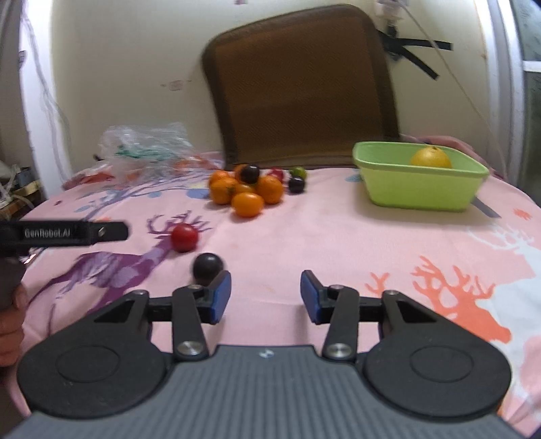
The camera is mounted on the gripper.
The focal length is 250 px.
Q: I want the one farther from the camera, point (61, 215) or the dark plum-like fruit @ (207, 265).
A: Point (61, 215)
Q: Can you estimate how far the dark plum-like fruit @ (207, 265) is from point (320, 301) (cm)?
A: 11.1 cm
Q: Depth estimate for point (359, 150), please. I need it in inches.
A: 13.7 in
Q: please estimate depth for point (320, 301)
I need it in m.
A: 0.095 m
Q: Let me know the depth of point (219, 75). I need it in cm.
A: 48.7 cm
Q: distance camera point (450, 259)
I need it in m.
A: 0.169 m
